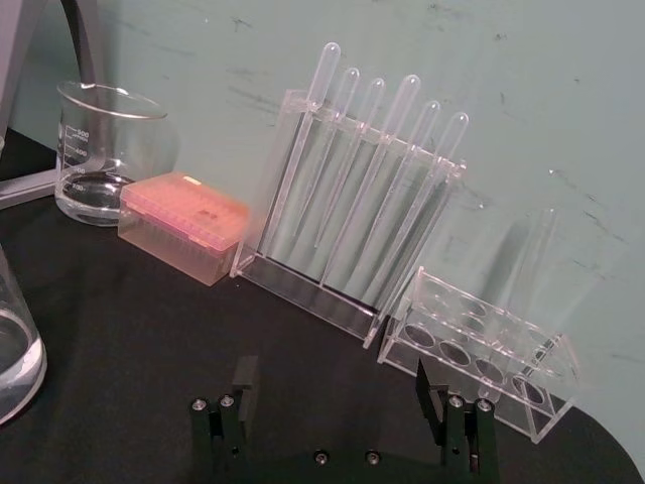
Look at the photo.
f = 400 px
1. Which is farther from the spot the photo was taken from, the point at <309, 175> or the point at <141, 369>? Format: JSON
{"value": "point at <309, 175>"}
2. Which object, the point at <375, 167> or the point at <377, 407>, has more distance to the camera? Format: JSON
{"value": "point at <375, 167>"}
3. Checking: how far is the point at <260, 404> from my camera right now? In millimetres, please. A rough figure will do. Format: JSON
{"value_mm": 282}
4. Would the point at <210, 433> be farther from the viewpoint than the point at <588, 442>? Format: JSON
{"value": false}
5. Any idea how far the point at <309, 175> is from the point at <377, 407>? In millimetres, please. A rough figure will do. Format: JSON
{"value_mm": 228}
